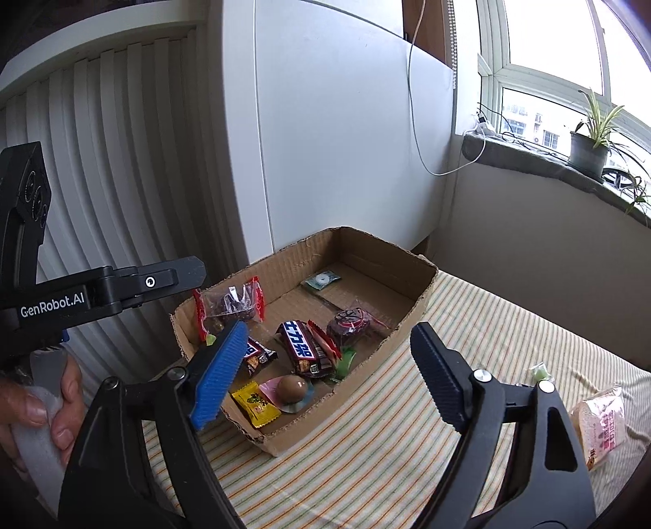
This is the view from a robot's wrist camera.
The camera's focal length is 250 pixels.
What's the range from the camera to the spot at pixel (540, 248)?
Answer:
0.518 m.
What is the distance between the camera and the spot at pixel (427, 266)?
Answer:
0.276 m.
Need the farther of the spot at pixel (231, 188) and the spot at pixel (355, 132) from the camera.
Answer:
The spot at pixel (355, 132).
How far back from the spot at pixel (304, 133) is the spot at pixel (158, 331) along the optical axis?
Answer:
0.080 m.
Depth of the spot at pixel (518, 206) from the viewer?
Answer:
0.536 m.
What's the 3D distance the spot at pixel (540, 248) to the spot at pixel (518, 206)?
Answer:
0.139 m.
